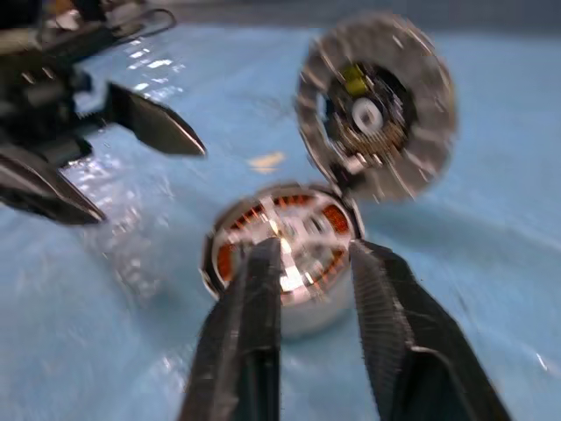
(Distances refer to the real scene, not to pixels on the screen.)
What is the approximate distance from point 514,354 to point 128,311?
0.214 m

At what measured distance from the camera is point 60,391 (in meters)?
0.196

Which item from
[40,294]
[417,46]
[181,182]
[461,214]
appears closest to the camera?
[417,46]

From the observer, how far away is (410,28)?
14.0 cm

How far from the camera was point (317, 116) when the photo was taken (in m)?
0.196

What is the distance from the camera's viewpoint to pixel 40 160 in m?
0.138

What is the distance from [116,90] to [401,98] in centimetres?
14.6

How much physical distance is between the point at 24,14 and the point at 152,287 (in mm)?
164

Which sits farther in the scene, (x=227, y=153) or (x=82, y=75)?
(x=227, y=153)

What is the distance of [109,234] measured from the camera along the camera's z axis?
0.291 m

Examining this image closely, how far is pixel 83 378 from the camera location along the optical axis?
19.8 cm

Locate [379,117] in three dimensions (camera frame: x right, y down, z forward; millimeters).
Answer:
(50, -47, 170)

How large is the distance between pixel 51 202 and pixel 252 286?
95mm

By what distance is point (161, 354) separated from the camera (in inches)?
7.71

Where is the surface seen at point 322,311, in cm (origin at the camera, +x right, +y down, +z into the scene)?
(2.2, 4.8, 16.8)

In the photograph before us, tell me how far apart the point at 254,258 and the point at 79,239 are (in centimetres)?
26.7

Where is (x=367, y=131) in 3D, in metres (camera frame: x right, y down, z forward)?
(0.046, -0.042, 0.178)

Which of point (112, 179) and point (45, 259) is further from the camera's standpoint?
point (112, 179)

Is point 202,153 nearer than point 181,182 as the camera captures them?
Yes

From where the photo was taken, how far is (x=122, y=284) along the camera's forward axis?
0.802 ft

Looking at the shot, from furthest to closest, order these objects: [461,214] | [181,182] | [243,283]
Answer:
[181,182], [461,214], [243,283]

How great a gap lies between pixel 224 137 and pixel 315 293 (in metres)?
0.242

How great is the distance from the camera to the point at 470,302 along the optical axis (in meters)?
0.170
